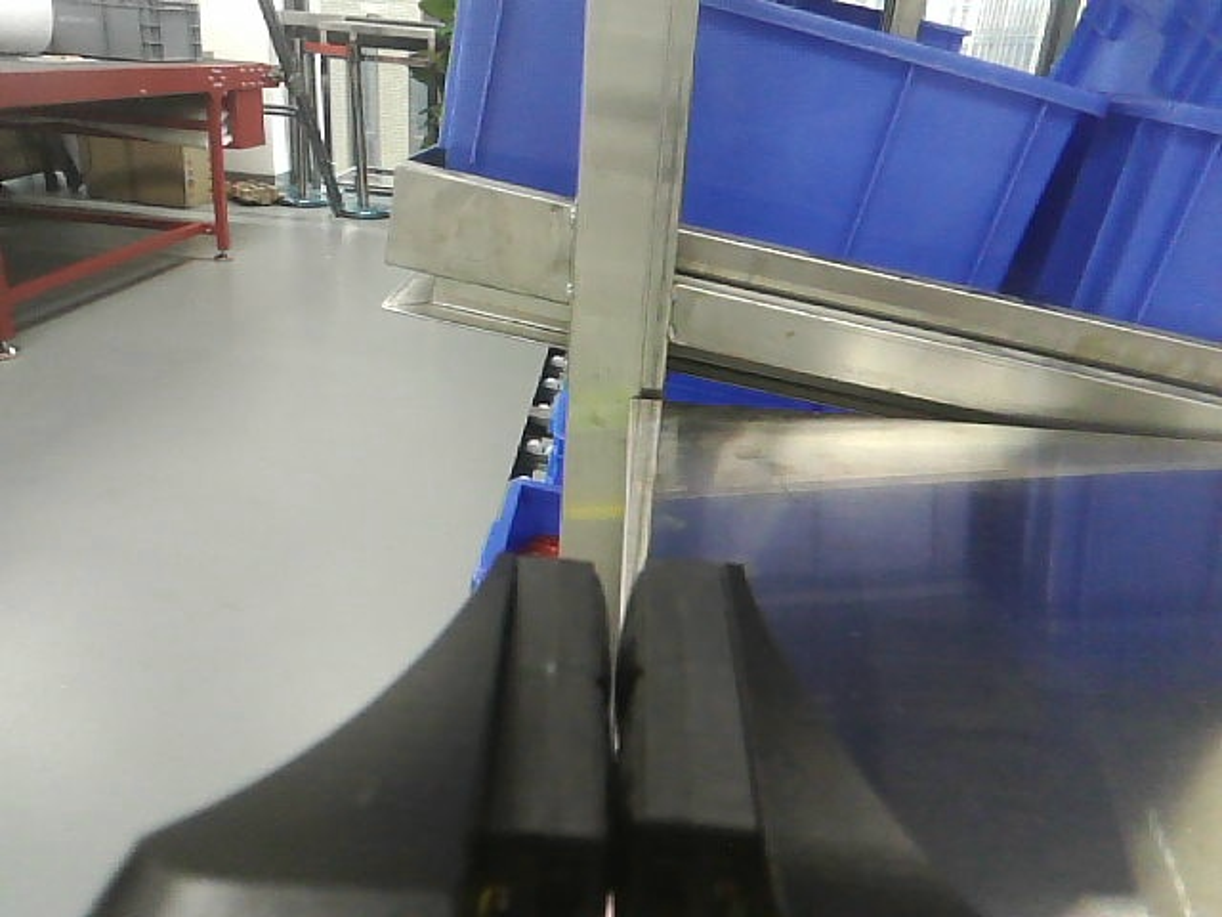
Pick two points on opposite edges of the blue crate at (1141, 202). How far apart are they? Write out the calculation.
Real span ~ 14.6 cm
Edge pixels: (1116, 318), (1164, 101)
Span in pixels = sqrt((1164 - 1116)**2 + (318 - 101)**2) = 222 px
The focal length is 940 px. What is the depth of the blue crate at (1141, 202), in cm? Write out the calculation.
Depth = focal length * real span / span in pixels = 940 * 14.6 / 222 = 61.8 cm
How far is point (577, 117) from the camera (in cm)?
68.1
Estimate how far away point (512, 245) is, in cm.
63.3
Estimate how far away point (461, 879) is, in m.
0.060
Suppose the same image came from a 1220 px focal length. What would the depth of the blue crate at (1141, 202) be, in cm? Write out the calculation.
Depth = focal length * real span / span in pixels = 1220 * 14.6 / 222 = 80.2 cm
